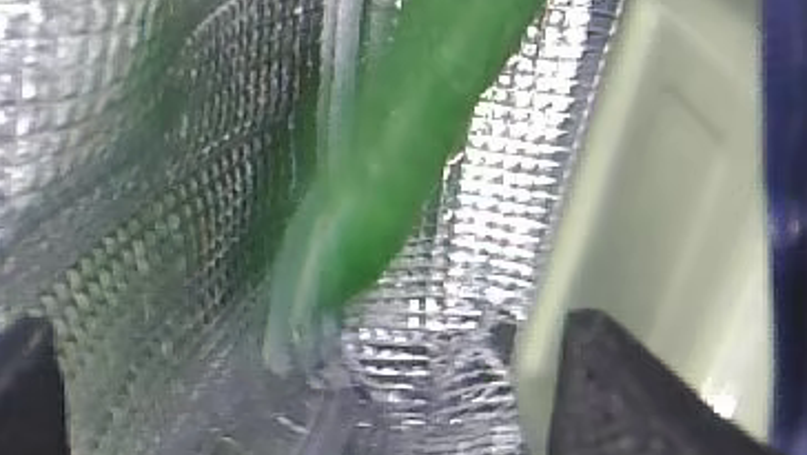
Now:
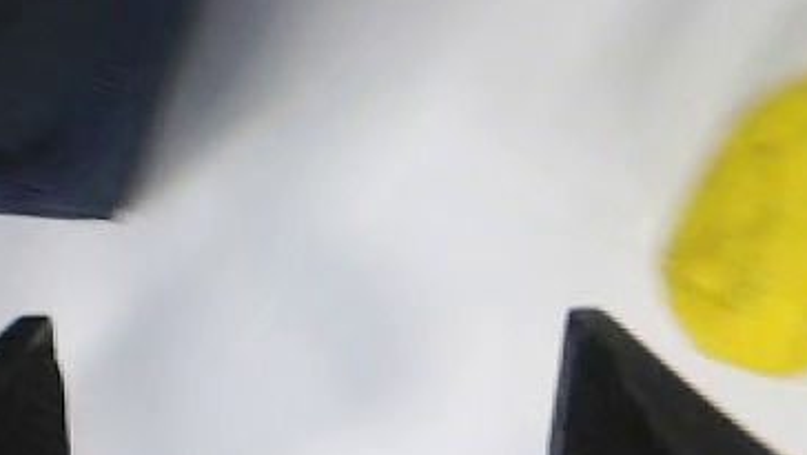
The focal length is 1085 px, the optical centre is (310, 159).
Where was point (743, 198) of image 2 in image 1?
out of view
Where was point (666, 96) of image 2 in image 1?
out of view
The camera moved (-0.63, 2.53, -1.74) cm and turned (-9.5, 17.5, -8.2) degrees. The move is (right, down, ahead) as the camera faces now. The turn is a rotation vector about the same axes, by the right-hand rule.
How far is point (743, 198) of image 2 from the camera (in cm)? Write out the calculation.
Same point in image 1: out of view, so can't triangulate
Estimated depth ≈ 22.7 cm
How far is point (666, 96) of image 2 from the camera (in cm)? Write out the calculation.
Same point in image 1: out of view, so can't triangulate
Estimated depth ≈ 26.4 cm
